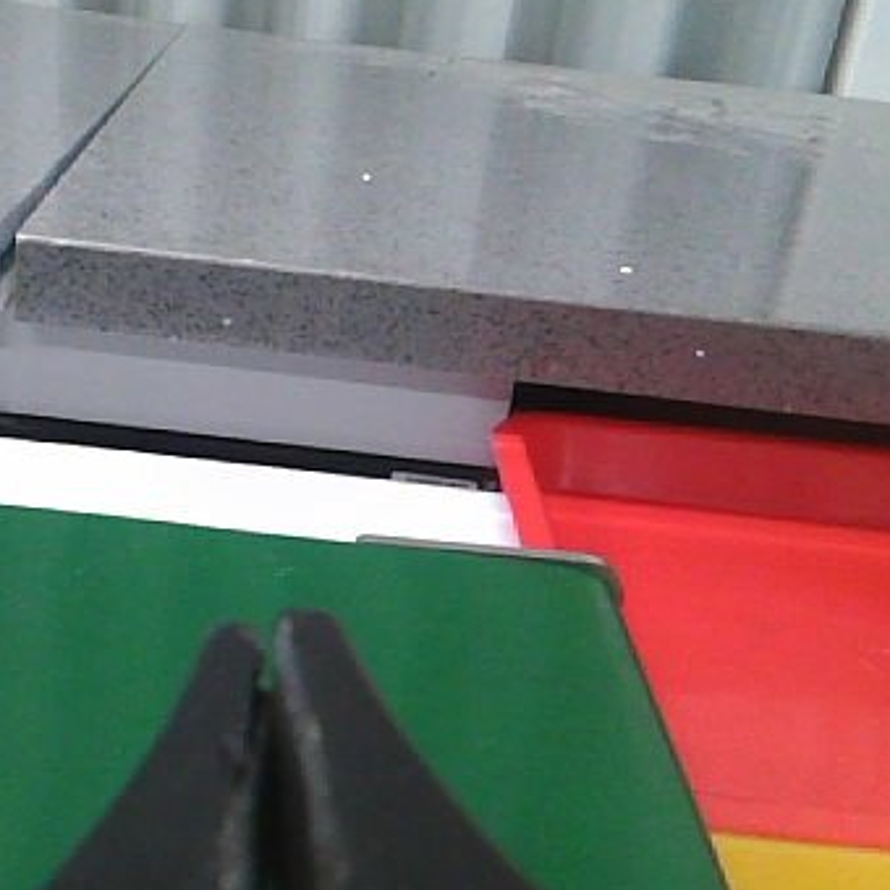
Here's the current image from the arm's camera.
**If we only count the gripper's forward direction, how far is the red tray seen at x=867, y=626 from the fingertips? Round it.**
33 centimeters.

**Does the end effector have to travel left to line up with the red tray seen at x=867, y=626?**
No.

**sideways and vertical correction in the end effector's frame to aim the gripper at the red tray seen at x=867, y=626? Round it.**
22 centimeters right / 19 centimeters down.

